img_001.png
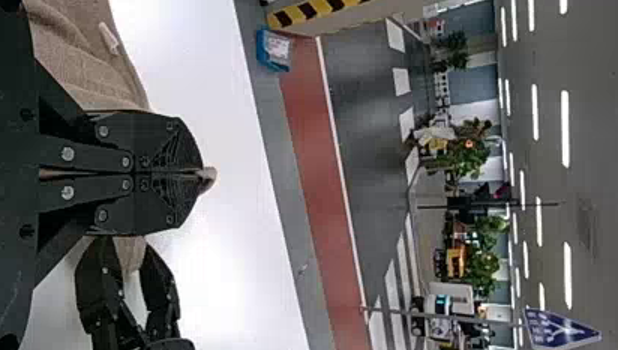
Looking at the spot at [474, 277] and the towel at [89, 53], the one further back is the spot at [474, 277].
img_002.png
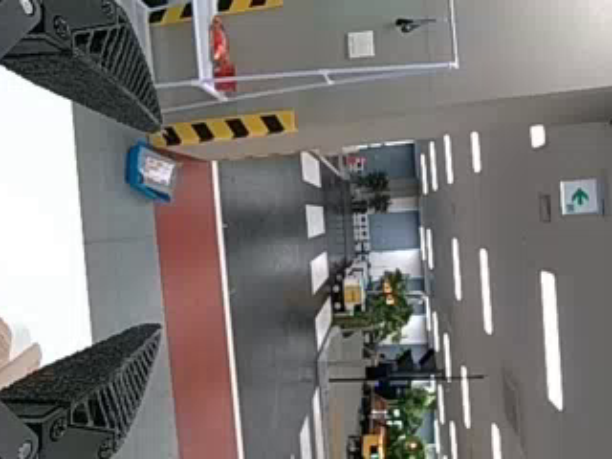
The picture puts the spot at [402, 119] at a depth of 7.0ft.
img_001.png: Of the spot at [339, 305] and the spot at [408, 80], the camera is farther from the spot at [408, 80].
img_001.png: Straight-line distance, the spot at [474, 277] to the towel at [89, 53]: 36.1ft.
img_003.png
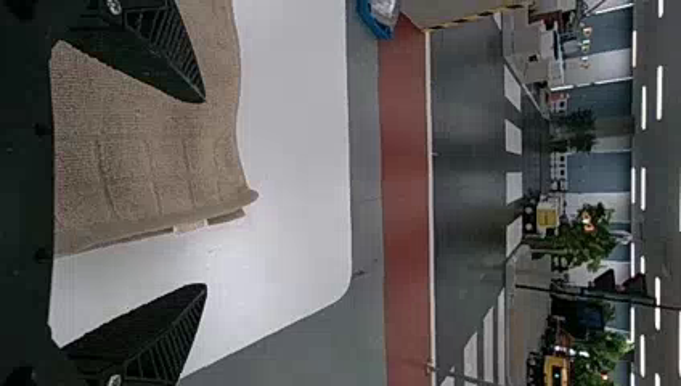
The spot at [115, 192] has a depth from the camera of 0.7ft.
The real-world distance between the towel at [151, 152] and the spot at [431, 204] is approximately 9.5ft.
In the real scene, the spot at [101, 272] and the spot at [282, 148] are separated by 0.6ft, point to point.
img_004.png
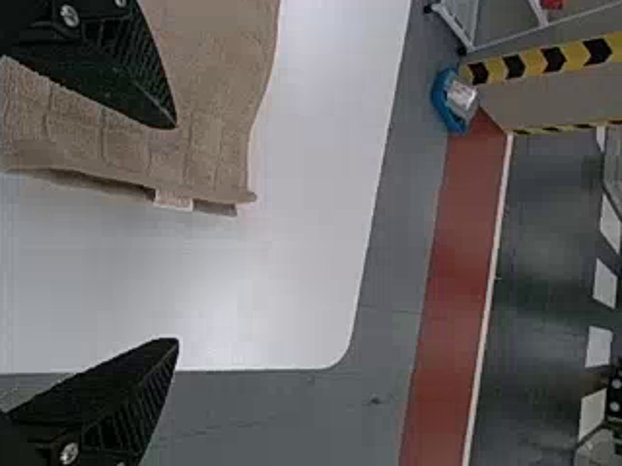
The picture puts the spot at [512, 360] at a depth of 10.6ft.
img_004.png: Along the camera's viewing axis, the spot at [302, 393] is 5.1ft out.
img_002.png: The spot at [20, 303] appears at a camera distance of 1.5ft.
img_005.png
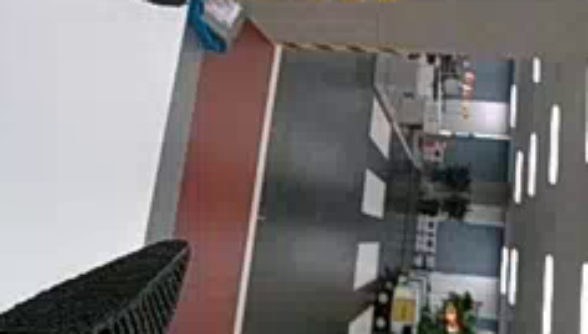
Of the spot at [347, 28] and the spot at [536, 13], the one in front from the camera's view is the spot at [536, 13].
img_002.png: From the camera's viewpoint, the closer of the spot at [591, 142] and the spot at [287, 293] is the spot at [591, 142].
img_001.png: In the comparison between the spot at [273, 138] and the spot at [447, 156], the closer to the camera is the spot at [273, 138].
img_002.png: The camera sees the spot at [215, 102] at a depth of 6.9ft.
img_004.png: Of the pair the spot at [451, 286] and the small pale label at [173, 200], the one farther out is the spot at [451, 286].
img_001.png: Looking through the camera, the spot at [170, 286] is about 1.3ft away.
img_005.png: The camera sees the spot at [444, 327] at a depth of 29.3ft.
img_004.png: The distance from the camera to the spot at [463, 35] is 7.1ft.
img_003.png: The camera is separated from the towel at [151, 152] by 0.8ft.
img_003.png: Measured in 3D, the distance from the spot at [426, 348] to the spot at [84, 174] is 10.2ft.
